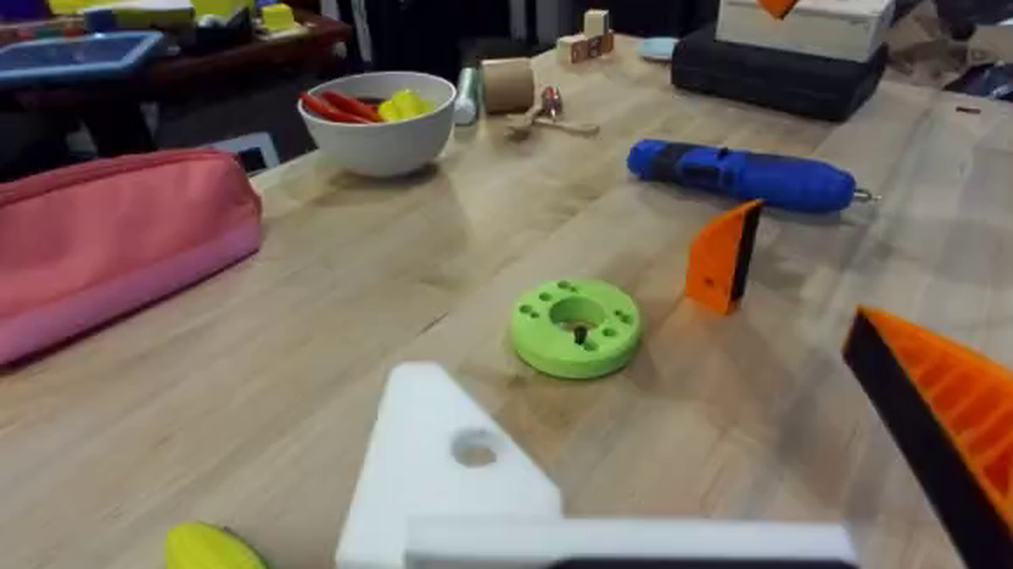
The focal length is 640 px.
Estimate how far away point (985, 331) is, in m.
0.445
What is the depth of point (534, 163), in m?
0.671
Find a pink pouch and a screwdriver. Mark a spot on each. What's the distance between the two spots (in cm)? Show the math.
Pink pouch: pixel (123, 226), depth ≈ 46.3 cm
Screwdriver: pixel (802, 184), depth ≈ 55.2 cm
Difference in the image plane ≈ 53.0 cm
Depth difference = 55.2 − 46.3 = 8.9 cm
Total distance = √(difference in the image plane² + depth difference²) = √(53.0² + 8.9²) = 53.7 cm
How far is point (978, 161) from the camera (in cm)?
66.0
